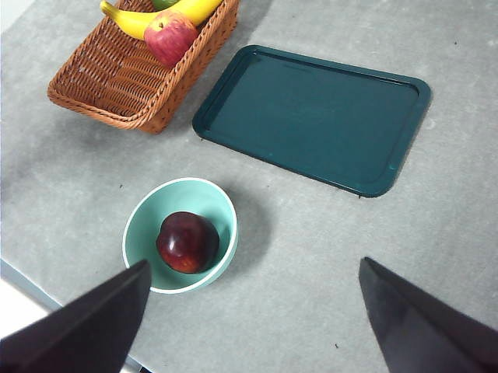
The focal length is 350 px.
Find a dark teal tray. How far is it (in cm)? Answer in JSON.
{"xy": [336, 123], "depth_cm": 42.1}
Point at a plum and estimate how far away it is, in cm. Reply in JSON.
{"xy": [187, 242], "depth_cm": 33.5}
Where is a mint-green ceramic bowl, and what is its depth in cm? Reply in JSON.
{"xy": [192, 194], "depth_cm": 38.9}
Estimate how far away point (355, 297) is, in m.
0.334
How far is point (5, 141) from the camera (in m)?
0.559
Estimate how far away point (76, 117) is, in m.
0.542
